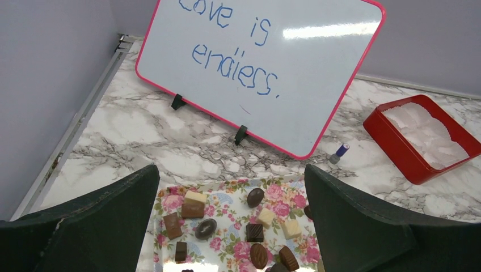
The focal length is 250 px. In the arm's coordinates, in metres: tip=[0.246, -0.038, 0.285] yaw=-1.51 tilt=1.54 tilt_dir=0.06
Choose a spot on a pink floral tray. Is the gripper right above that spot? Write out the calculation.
Pink floral tray: at (218, 254)
Where the gripper would land: (208, 264)
Offset right in the image ≈ 0.014 m
Offset up in the image ≈ 0.013 m
Image right, in the arm's axes = (cos(yaw), sin(yaw)) = (cos(-1.51), sin(-1.51)) = (0.061, -0.998)
Image up, in the arm's axes = (-sin(yaw), cos(yaw)) = (0.998, 0.061)
Move = offset right * image right + offset up * image up = 0.014 * (0.061, -0.998) + 0.013 * (0.998, 0.061) = (0.014, -0.013) m
Goal = tip + move = (0.246, -0.038) + (0.014, -0.013) = (0.260, -0.051) m
Distance to move = sqrt(0.014^2 + (-0.013)^2) = 0.019 m
Lined up (within 0.02 m)? 0.019 < 0.02, so yes
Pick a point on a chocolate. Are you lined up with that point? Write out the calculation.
Chocolate: at (256, 195)
Where the gripper would land: (208, 264)
Offset right in the image ≈ 0.072 m
Offset up in the image ≈ 0.105 m
Image right, in the arm's axes = (cos(yaw), sin(yaw)) = (cos(-1.51), sin(-1.51)) = (0.061, -0.998)
Image up, in the arm's axes = (-sin(yaw), cos(yaw)) = (0.998, 0.061)
Move = offset right * image right + offset up * image up = 0.072 * (0.061, -0.998) + 0.105 * (0.998, 0.061) = (0.109, -0.065) m
Goal = tip + move = (0.246, -0.038) + (0.109, -0.065) = (0.355, -0.103) m
Distance to move = sqrt(0.109^2 + (-0.065)^2) = 0.127 m
Lined up (within 0.02 m)? 0.127 >= 0.02, so no
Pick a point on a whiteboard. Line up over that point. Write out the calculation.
Whiteboard: at (257, 59)
Where the gripper would land: (208, 264)
Offset right in the image ≈ 0.060 m
Offset up in the image ≈ 0.331 m
Image right, in the arm's axes = (cos(yaw), sin(yaw)) = (cos(-1.51), sin(-1.51)) = (0.061, -0.998)
Image up, in the arm's axes = (-sin(yaw), cos(yaw)) = (0.998, 0.061)
Move = offset right * image right + offset up * image up = 0.060 * (0.061, -0.998) + 0.331 * (0.998, 0.061) = (0.334, -0.040) m
Goal = tip + move = (0.246, -0.038) + (0.334, -0.040) = (0.580, -0.078) m
Distance to move = sqrt(0.334^2 + (-0.040)^2) = 0.336 m
Lined up to begin with (within 0.02 m)? 0.336 >= 0.02, so no
